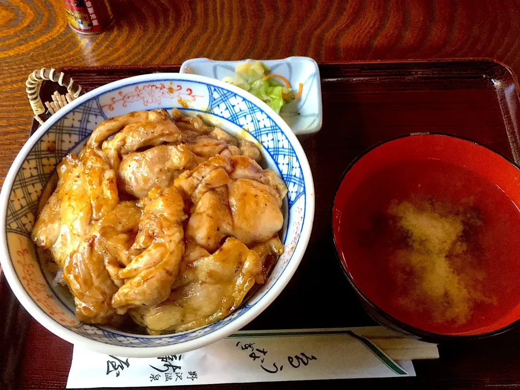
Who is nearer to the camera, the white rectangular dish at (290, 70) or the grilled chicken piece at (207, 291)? grilled chicken piece
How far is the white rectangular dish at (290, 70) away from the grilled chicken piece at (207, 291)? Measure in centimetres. 20.1
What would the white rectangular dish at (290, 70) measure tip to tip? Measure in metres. 0.103
